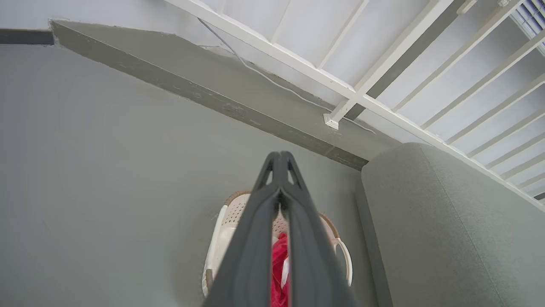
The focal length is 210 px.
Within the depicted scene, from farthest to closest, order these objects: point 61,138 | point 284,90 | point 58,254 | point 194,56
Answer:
point 284,90 → point 194,56 → point 61,138 → point 58,254

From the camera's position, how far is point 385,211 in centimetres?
59.3

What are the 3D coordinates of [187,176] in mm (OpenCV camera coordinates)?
(-226, 80, 555)

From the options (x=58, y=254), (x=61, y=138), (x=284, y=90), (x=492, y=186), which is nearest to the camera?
(x=58, y=254)

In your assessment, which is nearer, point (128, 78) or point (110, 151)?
point (110, 151)

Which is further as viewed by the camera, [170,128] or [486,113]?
[486,113]

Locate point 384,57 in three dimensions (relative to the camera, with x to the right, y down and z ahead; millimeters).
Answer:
(401, -318, 737)

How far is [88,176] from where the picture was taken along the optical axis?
0.45m

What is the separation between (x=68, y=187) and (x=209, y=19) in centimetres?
59.5

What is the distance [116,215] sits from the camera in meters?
0.43

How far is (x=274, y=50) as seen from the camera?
2.343 feet

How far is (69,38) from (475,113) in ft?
5.14

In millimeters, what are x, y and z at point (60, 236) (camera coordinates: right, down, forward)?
(-393, 168, 364)

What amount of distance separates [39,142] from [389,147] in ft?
4.33

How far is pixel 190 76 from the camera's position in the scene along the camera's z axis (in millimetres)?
697

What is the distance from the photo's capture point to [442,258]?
1.406 feet

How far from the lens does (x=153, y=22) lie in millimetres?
732

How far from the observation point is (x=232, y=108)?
742 millimetres

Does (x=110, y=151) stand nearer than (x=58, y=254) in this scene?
No

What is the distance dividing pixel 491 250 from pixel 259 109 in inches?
27.75

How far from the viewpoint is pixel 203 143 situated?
2.121 ft

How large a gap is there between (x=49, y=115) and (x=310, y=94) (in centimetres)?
94.3

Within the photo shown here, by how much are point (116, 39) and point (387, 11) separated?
975 mm
